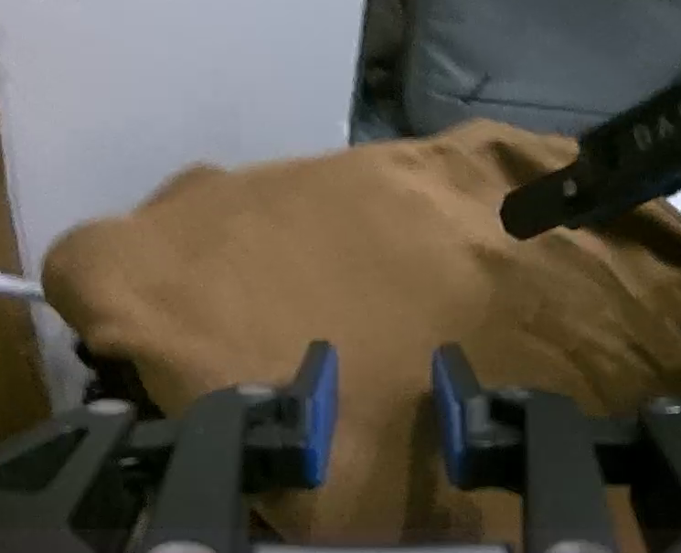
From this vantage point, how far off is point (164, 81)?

29.1 cm.

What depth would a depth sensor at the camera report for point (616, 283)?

25.7 cm.

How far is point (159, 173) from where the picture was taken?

31.3 cm.

